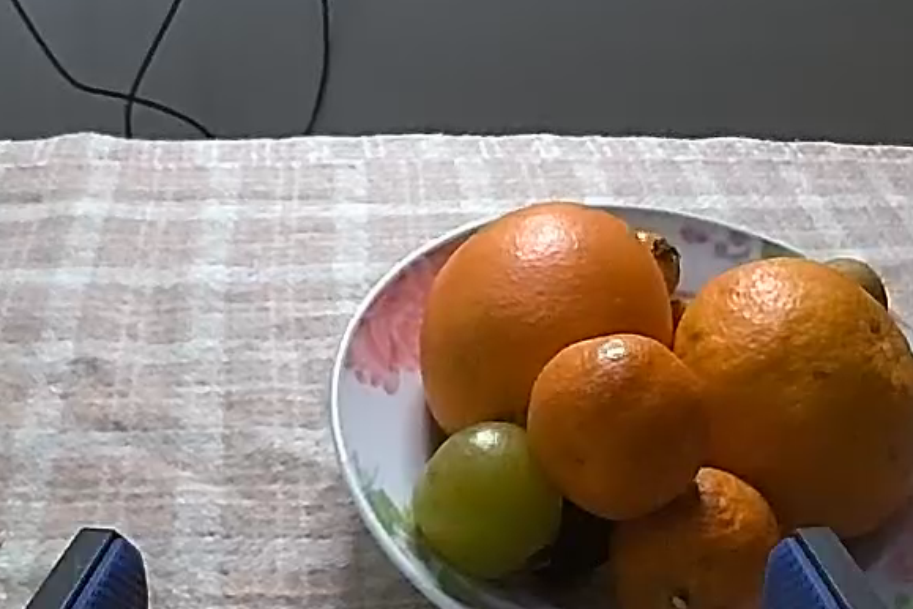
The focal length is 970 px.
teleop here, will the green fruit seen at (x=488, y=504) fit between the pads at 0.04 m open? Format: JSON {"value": true}
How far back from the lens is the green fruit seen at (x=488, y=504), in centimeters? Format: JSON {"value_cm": 19.6}
